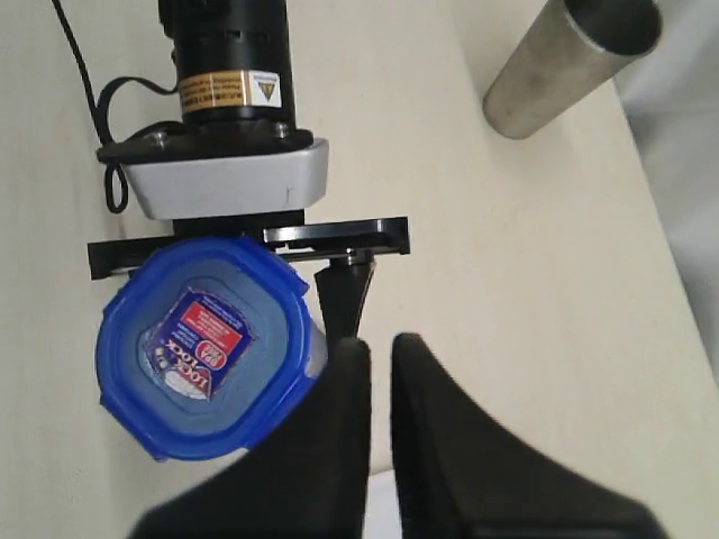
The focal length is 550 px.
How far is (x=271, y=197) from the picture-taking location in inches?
7.58

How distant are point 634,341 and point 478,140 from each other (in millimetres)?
237

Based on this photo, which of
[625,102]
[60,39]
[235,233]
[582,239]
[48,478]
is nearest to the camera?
[235,233]

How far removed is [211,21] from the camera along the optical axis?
0.202 meters

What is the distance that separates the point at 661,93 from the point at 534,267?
0.787ft

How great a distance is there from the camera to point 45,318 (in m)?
0.389

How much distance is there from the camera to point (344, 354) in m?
0.104

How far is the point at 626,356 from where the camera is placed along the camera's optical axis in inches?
20.11

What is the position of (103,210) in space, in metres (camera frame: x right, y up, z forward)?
(-0.192, 0.028, 0.422)

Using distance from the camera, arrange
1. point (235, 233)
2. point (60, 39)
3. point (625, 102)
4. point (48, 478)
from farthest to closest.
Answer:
point (625, 102) > point (60, 39) > point (48, 478) > point (235, 233)

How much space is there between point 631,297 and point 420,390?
51.0 centimetres

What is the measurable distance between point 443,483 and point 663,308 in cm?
55.7

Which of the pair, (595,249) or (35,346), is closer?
(35,346)

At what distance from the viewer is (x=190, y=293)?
0.668 ft

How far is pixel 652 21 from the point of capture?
0.436 meters

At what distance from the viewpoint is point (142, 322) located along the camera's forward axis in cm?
20.2

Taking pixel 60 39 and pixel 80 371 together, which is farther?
pixel 60 39

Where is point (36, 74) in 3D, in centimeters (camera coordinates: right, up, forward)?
(-25.3, 13.6, 43.9)

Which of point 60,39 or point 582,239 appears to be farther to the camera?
point 582,239

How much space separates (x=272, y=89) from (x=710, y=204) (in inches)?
19.17

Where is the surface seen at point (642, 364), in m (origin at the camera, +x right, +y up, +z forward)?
(0.260, -0.107, 0.513)

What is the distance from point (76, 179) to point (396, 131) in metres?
0.271

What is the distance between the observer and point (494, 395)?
46.3 cm
